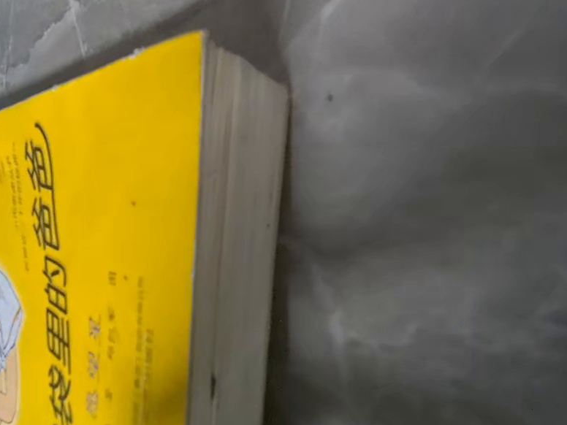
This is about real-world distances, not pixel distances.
How much is the distance from pixel column 350, row 28 to pixel column 280, row 244?
Answer: About 43 millimeters
Need depth of pixel column 408, row 399 from the camera.
Answer: About 96 millimeters
distance from camera to pixel column 119, row 208?
Answer: About 102 millimeters
distance from pixel column 207, row 267 to pixel column 119, row 208?
Answer: About 27 millimeters
How far does pixel column 408, row 399 sit from pixel column 532, row 398?
Answer: About 20 millimeters
